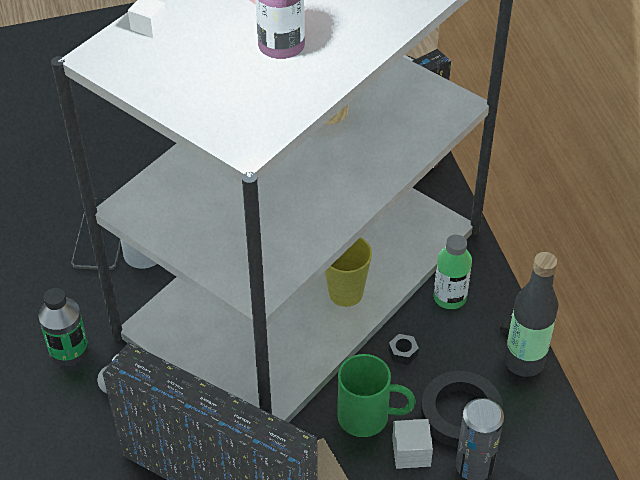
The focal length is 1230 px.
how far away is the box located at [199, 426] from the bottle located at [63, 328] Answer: ~0.33 m.
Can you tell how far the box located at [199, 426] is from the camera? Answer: ~1.51 m.
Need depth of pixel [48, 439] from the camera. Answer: ~1.73 m.
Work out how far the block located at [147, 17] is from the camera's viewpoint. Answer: ~1.44 m.
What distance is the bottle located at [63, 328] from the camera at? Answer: ~1.74 m.
